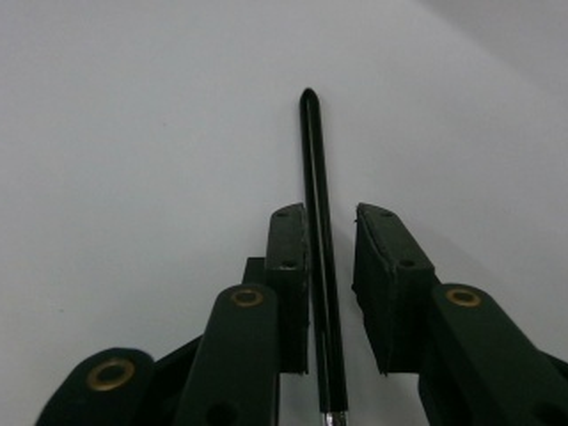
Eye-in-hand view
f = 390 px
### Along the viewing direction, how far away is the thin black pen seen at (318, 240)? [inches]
~3.8 in

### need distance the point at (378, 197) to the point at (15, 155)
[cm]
~12.5 cm

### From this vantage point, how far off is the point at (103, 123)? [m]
~0.140 m

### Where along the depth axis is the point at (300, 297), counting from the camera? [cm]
~7.3 cm

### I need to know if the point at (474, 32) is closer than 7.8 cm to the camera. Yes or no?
no

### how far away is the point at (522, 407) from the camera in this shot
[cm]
~4.5 cm

